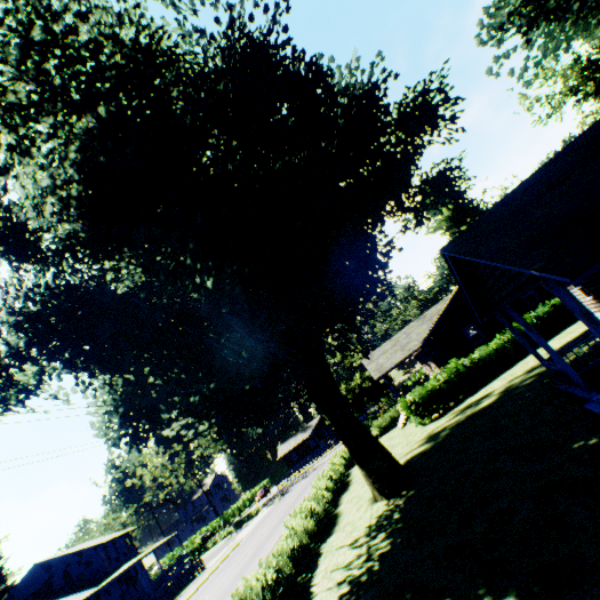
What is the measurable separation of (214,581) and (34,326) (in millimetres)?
23155

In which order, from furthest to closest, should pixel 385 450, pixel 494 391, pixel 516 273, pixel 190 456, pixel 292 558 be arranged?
pixel 494 391 > pixel 385 450 > pixel 292 558 > pixel 190 456 > pixel 516 273

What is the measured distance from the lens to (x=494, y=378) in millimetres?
23672

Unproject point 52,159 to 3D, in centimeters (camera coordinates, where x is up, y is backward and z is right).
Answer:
(461, -1212, -817)

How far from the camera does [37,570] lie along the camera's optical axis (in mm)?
36133

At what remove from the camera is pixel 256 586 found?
10960 millimetres

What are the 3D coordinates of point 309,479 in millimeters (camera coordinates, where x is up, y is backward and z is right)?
(-22135, -44195, 1099)

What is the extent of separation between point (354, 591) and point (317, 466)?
46307 mm

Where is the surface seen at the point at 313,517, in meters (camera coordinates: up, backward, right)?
(-10.59, -17.41, 0.66)

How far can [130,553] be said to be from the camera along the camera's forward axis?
143 ft

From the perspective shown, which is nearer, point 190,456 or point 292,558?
point 190,456

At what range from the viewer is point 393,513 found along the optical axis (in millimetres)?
13153

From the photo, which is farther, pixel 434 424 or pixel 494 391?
pixel 434 424

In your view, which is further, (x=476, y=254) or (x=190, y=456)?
(x=190, y=456)

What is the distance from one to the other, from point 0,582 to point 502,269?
71.9m

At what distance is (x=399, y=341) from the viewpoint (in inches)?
1280

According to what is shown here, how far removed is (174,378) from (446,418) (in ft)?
59.8

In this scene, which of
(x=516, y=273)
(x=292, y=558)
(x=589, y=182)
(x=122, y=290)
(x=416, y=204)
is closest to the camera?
(x=589, y=182)

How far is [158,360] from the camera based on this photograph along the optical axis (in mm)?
10224

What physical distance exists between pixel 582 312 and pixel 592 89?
46014 millimetres

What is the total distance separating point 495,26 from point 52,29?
2006cm

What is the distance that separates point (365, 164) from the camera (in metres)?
19.3

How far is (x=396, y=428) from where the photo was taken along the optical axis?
111 ft
